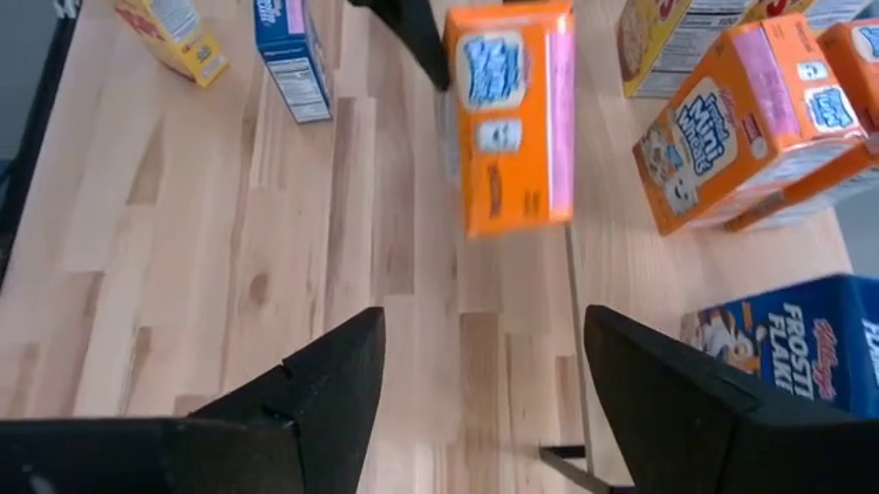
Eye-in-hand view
Prompt: Tell me if the orange box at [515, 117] is further right than the fingers. (yes/no)
Response: yes

Prompt: Tell me the up/down offset of the orange box relative to the end effector's line of sight in the wrist image. Reply in plain English.
Response: Estimate: 4.5 centimetres up.

